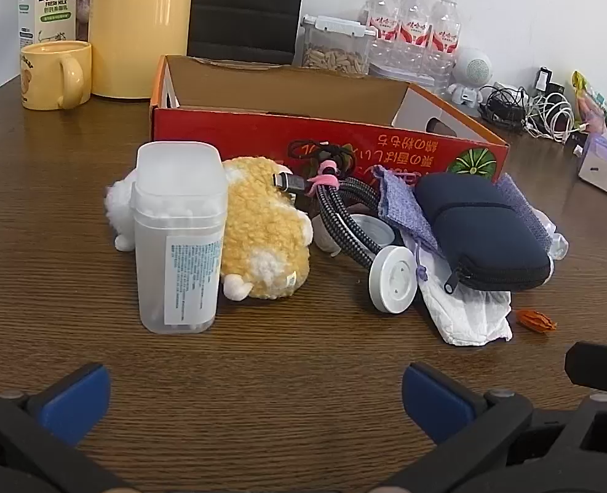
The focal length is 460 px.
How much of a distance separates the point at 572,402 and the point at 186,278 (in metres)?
0.237

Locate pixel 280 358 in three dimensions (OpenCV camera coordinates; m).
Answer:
(-0.011, 0.058, 0.232)

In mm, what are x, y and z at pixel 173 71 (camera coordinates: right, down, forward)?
(-151, -209, 503)

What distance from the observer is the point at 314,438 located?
0.194 meters

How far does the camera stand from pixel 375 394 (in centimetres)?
22.2

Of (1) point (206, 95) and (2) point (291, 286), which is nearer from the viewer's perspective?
(2) point (291, 286)

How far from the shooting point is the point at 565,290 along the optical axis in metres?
0.343

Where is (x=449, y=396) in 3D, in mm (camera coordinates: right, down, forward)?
(38, 38, 108)

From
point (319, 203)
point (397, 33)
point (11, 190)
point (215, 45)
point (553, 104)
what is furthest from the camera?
point (553, 104)

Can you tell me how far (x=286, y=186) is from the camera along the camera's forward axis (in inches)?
10.92

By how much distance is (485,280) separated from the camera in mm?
262

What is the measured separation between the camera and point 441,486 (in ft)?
0.211

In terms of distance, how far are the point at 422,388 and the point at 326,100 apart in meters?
0.505

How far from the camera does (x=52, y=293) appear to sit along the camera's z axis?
237 mm

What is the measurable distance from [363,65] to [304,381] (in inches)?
23.60

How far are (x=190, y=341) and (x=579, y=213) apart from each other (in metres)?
0.501

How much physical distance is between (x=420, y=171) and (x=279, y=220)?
0.199 metres

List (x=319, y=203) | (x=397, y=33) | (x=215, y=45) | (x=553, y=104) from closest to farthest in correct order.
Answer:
(x=319, y=203) < (x=215, y=45) < (x=397, y=33) < (x=553, y=104)

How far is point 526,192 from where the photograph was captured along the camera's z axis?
1.732 feet

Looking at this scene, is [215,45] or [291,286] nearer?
[291,286]

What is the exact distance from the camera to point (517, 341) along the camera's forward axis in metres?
0.276

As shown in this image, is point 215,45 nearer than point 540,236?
No

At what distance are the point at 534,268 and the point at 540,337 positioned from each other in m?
0.056
